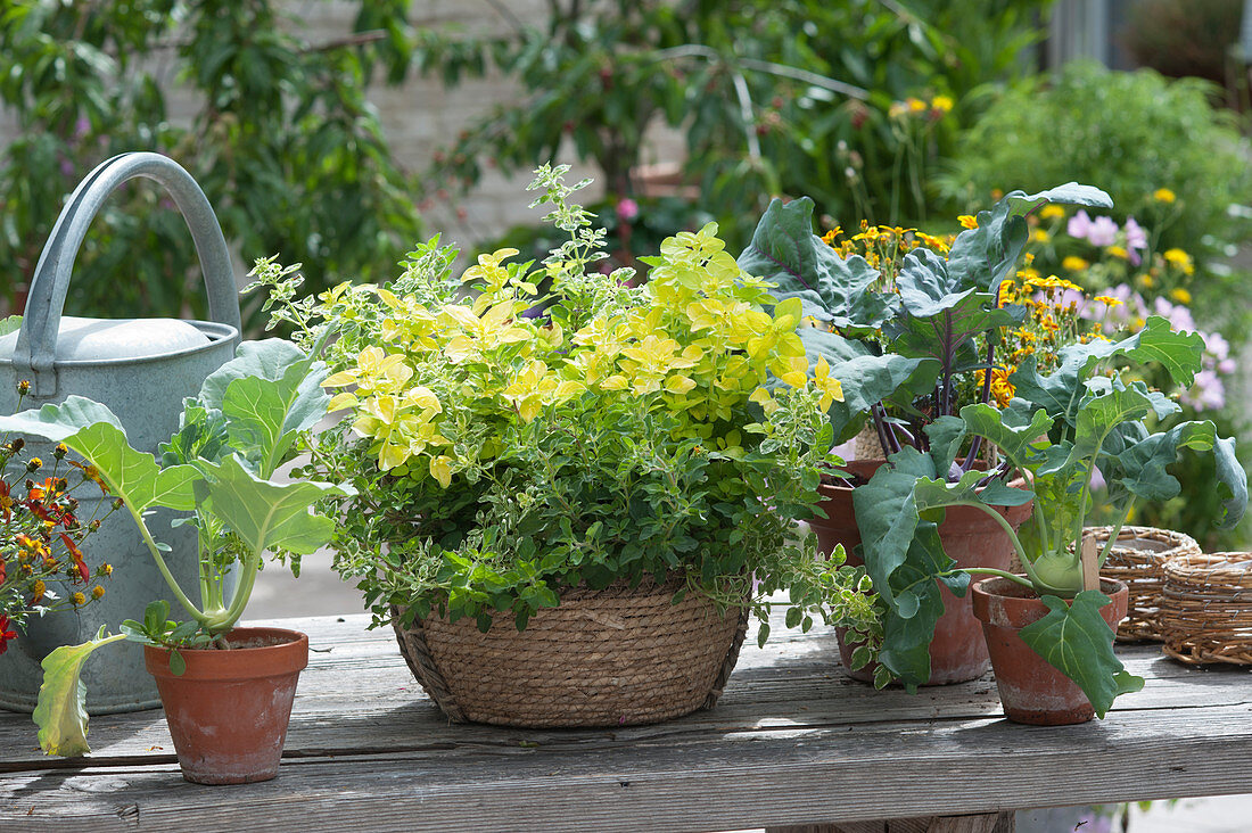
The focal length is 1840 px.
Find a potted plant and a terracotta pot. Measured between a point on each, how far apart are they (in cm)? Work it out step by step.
Potted plant: at (573, 472), depth ≈ 133.4 cm
Terracotta pot: at (960, 545), depth ≈ 144.1 cm
Offset in the image plane ≈ 30.6 cm
Depth offset = 144.1 − 133.4 = 10.7 cm
Distance = √(offset in the image plane² + depth offset²) = √(30.6² + 10.7²) = 32.4 cm
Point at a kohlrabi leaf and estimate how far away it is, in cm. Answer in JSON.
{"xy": [1097, 351], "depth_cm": 139.0}
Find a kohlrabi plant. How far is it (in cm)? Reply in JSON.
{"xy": [1060, 494], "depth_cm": 137.9}
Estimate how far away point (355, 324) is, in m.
1.393
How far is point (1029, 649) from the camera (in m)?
1.355
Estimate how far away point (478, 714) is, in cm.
140.7
